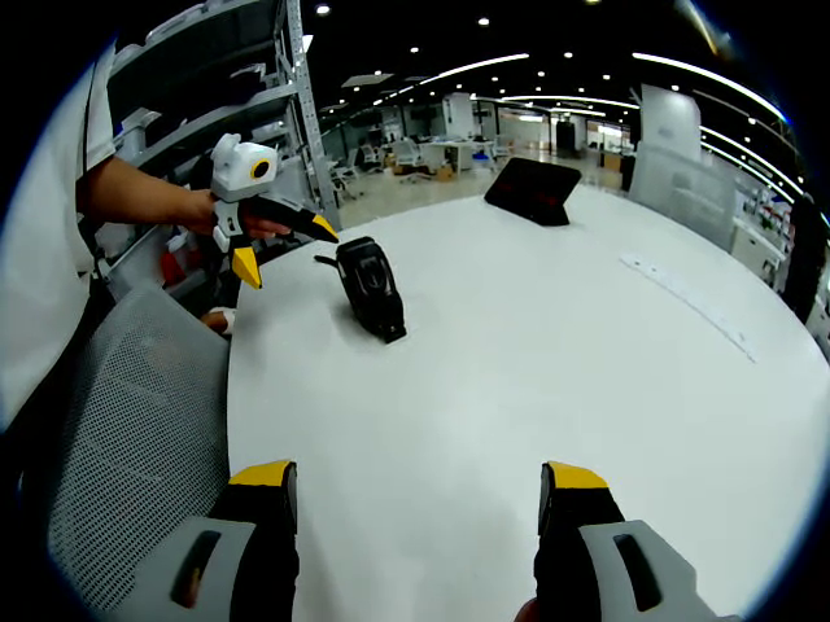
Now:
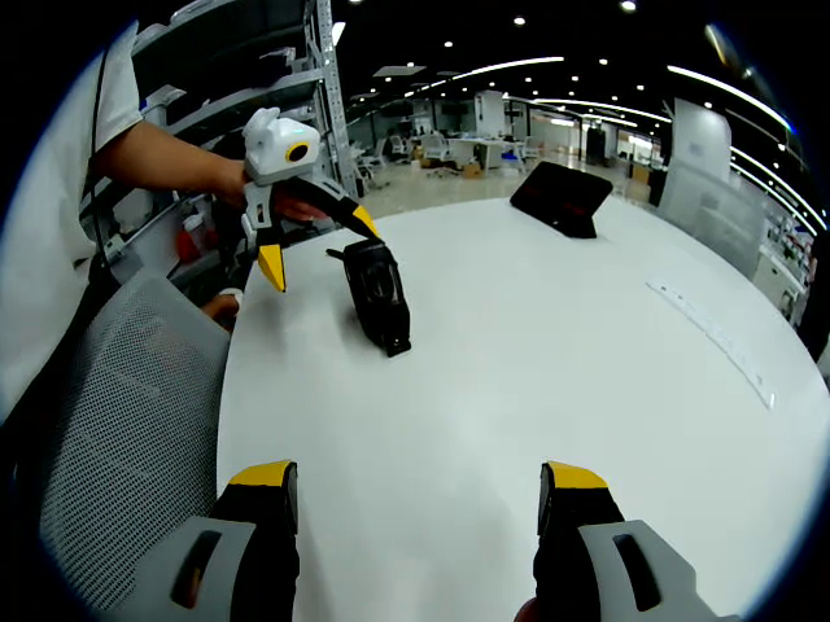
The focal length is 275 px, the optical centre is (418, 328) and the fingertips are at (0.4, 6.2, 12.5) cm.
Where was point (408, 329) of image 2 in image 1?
[402, 317]
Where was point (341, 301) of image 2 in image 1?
[335, 299]
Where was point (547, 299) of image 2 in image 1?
[530, 284]
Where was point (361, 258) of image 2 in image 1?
[354, 255]
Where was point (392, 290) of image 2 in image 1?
[385, 282]
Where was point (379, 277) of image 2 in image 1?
[372, 271]
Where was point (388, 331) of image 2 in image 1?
[384, 319]
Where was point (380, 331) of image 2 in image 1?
[376, 320]
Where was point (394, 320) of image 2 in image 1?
[389, 309]
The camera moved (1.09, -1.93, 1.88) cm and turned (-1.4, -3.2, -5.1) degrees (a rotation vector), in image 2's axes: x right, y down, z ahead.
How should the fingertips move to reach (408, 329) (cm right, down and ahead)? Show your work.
Same point in image 1: (402, 317)
Lens distortion: small
Corrected for the turn = (402, 317) rotated by (1.4, 3.2, 5.1) degrees = (419, 310)
Parallax in y = 310 − 329 = -19 px
Pixels from centre = 310 − 328 = -18 px
Depth = (focal length × move down − pixels from centre × move ahead) / parallax = (275 × (-1.93) − (-18) × 1.88) / (-19) = (-530.75 − (-33.84)) / (-19) = -496.91 / (-19) = 26.2 cm
Right of the camera = (x − centre x) × depth / focal length = (408 − 418) × 26.2 / 275 = -1.0 cm
Down from the camera = (y − centre y) × depth / focal length = (329 − 328) × 26.2 / 275 = 0.1 cm
Offset = (right, down, depth) − fingertips = (-1.0, 0.1, 26.2) − (0.4, 6.2, 12.5) = (-1.4, -6.1, 13.7) cm
Between the fingers? no
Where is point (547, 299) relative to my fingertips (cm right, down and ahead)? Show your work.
Same point in image 1: (530, 284)
Lens distortion: too large to triangulate
Depth ≈ 28.8 cm
Right of the camera ≈ 14.7 cm
Down from the camera ≈ -3.3 cm
Offset = (right, down, depth) − fingertips = (14.7, -3.3, 28.8) − (0.4, 6.2, 12.5) = (14.3, -9.5, 16.3) cm
Between the fingers? no
